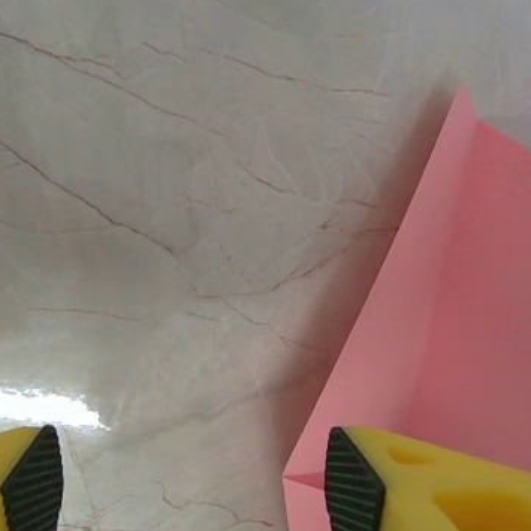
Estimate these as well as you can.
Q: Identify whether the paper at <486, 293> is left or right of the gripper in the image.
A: right
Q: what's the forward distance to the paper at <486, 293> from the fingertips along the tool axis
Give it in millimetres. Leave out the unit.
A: 61
